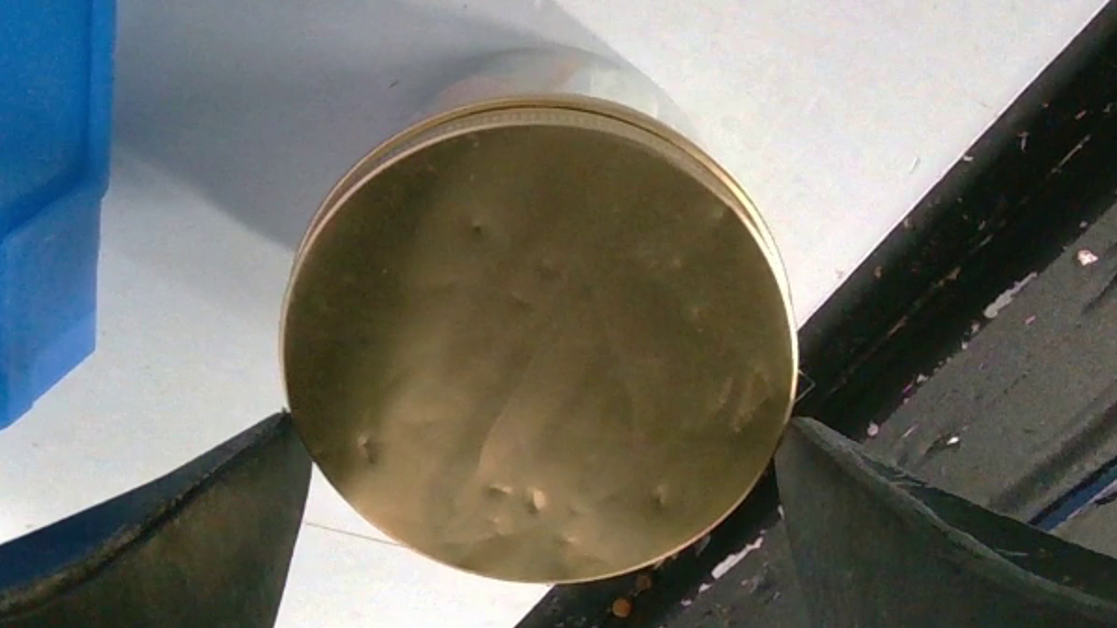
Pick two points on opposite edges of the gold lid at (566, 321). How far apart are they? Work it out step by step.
Physical size ≈ 8.3 cm
Endpoints: (340, 493), (740, 189)
Size in pixels = √((740 - 340)² + (493 - 189)²) = 502 px
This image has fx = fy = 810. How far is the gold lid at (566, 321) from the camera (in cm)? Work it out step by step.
Distance = focal length · physical size / size in pixels = 810 · 8.3 / 502 = 13.4 cm
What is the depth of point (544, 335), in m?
0.124
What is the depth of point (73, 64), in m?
0.148
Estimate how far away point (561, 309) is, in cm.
12.2
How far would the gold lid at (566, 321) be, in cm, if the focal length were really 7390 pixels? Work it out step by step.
Distance = focal length · physical size / size in pixels = 7390 · 8.3 / 502 = 122.2 cm
